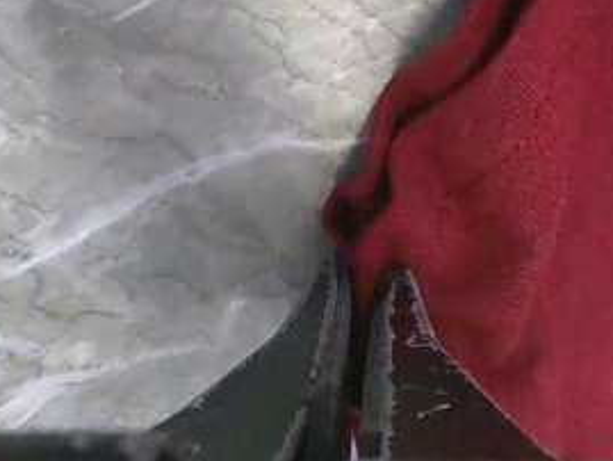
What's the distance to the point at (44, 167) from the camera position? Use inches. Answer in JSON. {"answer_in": 5.0}
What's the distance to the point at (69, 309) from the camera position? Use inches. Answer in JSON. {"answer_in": 5.5}
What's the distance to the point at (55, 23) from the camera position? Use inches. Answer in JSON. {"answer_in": 4.7}
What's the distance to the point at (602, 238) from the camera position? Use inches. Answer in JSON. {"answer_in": 6.3}
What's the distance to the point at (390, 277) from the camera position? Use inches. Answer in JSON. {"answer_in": 5.4}
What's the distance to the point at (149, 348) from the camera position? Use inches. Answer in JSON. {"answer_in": 5.8}
